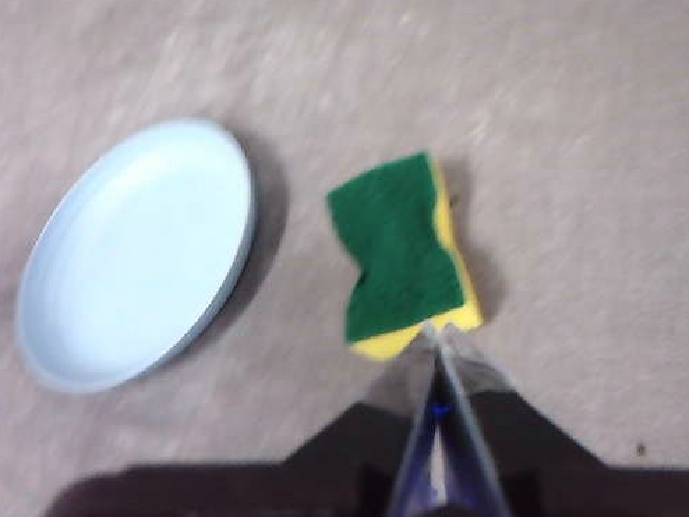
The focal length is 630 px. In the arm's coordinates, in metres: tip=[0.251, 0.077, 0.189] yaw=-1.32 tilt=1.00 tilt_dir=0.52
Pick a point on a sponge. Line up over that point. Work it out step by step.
Sponge: pixel (392, 220)
Spot straight below the gripper: (602, 513)
Gap right in the image ≈ -0.086 m
Gap up in the image ≈ 0.142 m
Image right, in the arm's axes = (cos(yaw), sin(yaw)) = (cos(-1.32), sin(-1.32)) = (0.248, -0.969)
Image up, in the arm's axes = (-sin(yaw), cos(yaw)) = (0.969, 0.248)
Move = gap right * image right + gap up * image up = -0.086 * (0.248, -0.969) + 0.142 * (0.969, 0.248) = (0.116, 0.119) m
Goal = tip + move = (0.251, 0.077) + (0.116, 0.119) = (0.367, 0.196) m
Distance to move = sqrt(0.116^2 + 0.119^2) = 0.166 m
Lined up to begin with (within 0.02 m)? 0.166 >= 0.02, so no
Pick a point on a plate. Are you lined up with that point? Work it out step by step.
Plate: pixel (135, 265)
Spot straight below the gripper: (602, 513)
Gap right in the image ≈ -0.305 m
Gap up in the image ≈ 0.176 m
Image right, in the arm's axes = (cos(yaw), sin(yaw)) = (cos(-1.32), sin(-1.32)) = (0.248, -0.969)
Image up, in the arm's axes = (-sin(yaw), cos(yaw)) = (0.969, 0.248)
Move = gap right * image right + gap up * image up = -0.305 * (0.248, -0.969) + 0.176 * (0.969, 0.248) = (0.095, 0.339) m
Goal = tip + move = (0.251, 0.077) + (0.095, 0.339) = (0.346, 0.416) m
Distance to move = sqrt(0.095^2 + 0.339^2) = 0.352 m
Lined up (within 0.02 m)? 0.352 >= 0.02, so no
